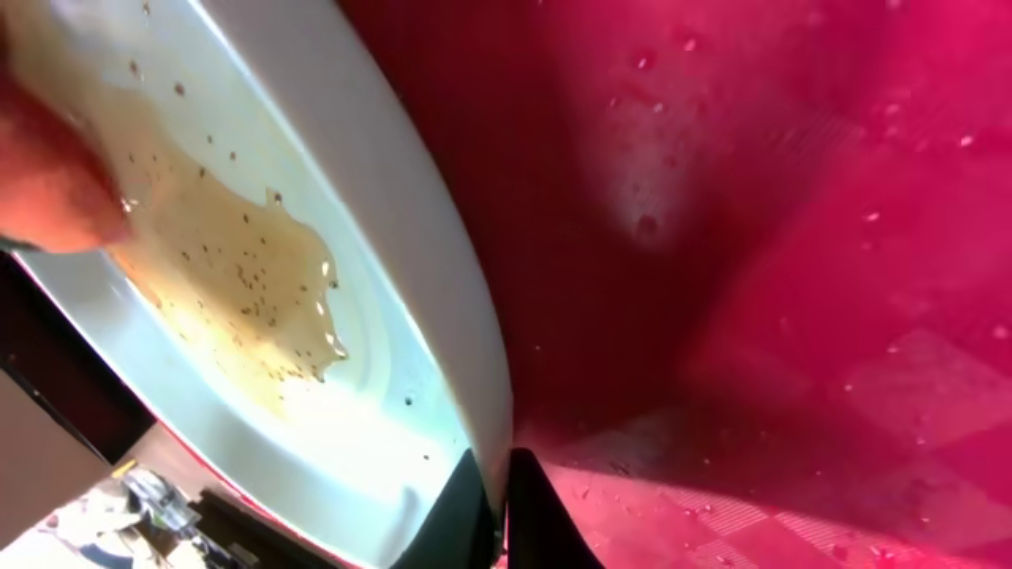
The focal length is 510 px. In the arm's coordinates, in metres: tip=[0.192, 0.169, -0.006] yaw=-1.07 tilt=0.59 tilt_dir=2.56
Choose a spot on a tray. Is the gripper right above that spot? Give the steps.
Tray: pixel (791, 237)
Where the gripper would land: (516, 447)
Offset right in the image ≈ 0.030 m
Offset up in the image ≈ 0.059 m
Image right, in the arm's axes = (cos(yaw), sin(yaw)) = (cos(-1.07), sin(-1.07)) = (0.480, -0.877)
Image up, in the arm's axes = (-sin(yaw), cos(yaw)) = (0.877, 0.480)
Move = offset right × image right + offset up × image up = 0.030 × (0.480, -0.877) + 0.059 × (0.877, 0.480) = (0.066, 0.002) m
New position = tip + move = (0.192, 0.169) + (0.066, 0.002) = (0.258, 0.171) m
Distance to move = √(0.066² + 0.002²) = 0.066 m
Lined up (within 0.02 m)? 0.066 ≥ 0.02, so no
